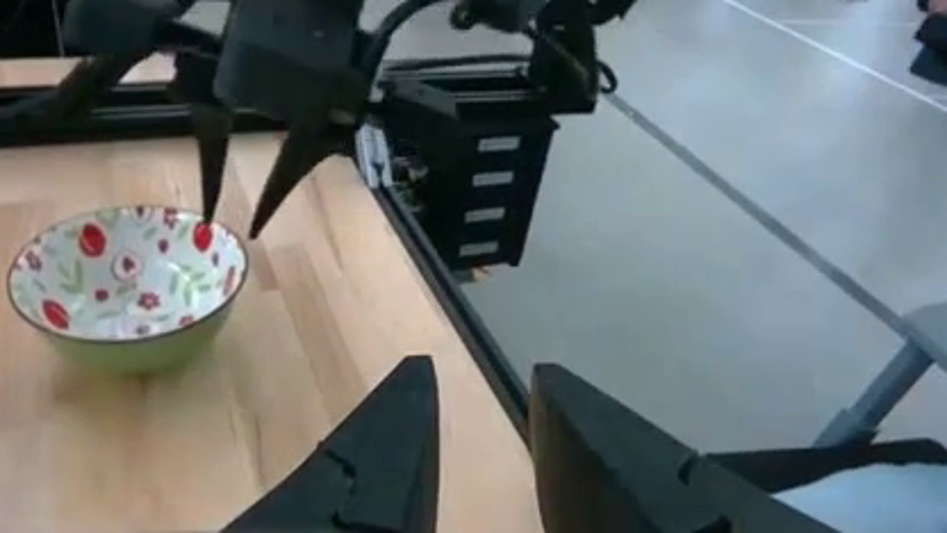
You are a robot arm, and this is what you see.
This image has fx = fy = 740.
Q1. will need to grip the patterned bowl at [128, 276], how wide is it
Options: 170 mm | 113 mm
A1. 113 mm

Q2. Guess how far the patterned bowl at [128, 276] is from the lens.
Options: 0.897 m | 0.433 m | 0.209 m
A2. 0.433 m

